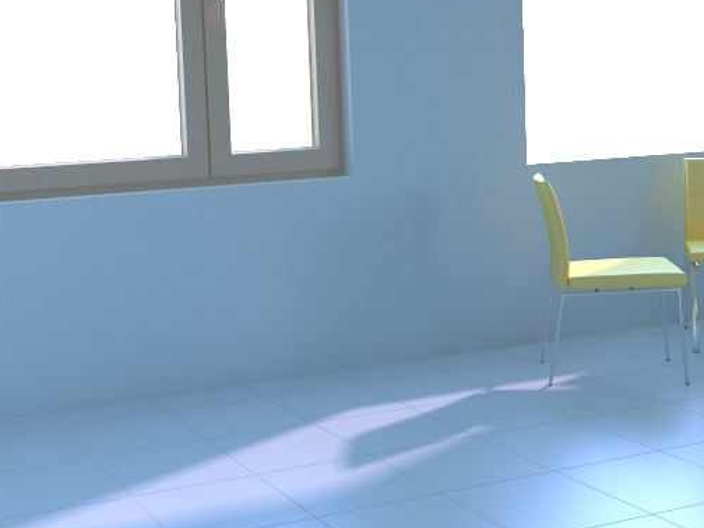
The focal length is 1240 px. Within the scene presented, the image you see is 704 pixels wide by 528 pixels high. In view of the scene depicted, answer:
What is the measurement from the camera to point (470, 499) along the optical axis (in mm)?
3180

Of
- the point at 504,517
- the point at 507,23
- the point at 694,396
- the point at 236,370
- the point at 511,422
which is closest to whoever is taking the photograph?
the point at 504,517

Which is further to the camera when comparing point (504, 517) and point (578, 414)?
point (578, 414)

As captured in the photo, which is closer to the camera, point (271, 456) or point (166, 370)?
point (271, 456)

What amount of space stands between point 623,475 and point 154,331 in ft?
5.57

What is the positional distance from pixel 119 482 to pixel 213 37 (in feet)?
5.45

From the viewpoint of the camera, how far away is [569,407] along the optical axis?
4.03 metres

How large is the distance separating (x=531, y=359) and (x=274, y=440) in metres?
1.33

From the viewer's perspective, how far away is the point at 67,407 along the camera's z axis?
4146 mm

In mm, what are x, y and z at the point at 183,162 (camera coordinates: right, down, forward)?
(-588, -353, 4289)

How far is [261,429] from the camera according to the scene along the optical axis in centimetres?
386

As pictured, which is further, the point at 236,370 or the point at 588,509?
the point at 236,370

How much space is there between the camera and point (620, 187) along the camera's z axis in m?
5.09

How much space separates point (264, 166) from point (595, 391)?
1378 mm

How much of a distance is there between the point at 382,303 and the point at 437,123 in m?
0.71

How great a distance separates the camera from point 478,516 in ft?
10.0

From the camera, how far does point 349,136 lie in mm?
4531

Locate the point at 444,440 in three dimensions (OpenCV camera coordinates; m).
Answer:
(0.27, 0.52, 3.69)

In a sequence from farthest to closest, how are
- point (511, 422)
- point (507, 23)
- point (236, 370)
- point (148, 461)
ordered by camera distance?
point (507, 23) > point (236, 370) > point (511, 422) > point (148, 461)

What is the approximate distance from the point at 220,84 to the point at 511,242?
52.7 inches

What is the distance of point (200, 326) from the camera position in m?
4.33

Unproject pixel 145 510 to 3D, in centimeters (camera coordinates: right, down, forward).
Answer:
(-52, 62, 315)

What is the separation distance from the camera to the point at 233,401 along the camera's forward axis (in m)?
4.21
